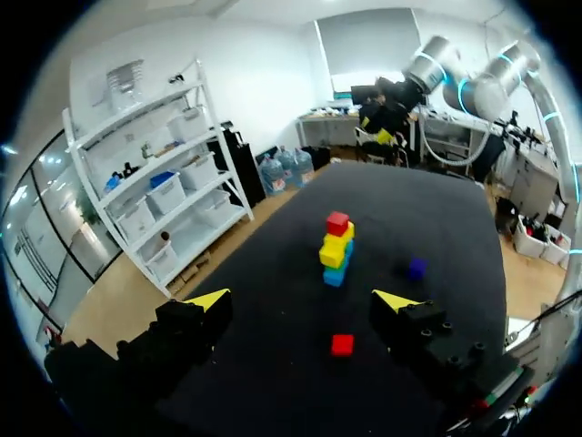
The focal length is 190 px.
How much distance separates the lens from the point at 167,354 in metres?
0.044

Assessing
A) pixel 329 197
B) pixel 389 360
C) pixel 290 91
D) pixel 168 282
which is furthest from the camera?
pixel 290 91

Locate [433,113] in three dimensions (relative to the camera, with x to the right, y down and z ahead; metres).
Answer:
(1.609, -1.314, 1.608)

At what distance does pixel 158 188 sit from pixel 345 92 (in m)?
2.873

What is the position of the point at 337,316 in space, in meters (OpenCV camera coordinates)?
(0.067, 0.164, 0.303)

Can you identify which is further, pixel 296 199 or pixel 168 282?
pixel 168 282

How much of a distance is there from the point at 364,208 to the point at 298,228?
0.196 meters

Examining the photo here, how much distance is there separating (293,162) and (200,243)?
4.148 ft

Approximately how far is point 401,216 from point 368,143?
1317 millimetres

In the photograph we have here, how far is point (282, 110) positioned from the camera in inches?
88.97

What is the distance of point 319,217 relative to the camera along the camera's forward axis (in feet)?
1.764

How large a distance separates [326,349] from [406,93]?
0.544 m

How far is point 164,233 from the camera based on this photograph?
1.145 m

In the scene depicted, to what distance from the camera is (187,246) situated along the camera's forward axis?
143.6cm

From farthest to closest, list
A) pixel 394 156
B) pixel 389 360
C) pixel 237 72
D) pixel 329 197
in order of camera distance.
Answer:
pixel 237 72 → pixel 394 156 → pixel 329 197 → pixel 389 360

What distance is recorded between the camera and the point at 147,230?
1.045 metres

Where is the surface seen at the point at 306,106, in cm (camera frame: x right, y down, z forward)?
(11.1, -179.3, 259.3)

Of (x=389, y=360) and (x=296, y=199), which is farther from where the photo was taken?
(x=296, y=199)

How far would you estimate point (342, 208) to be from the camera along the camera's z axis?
55.3cm

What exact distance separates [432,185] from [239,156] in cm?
165.8

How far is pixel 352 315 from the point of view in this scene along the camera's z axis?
29.8cm

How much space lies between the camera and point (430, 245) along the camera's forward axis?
0.371 meters

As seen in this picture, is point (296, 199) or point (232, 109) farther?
point (232, 109)
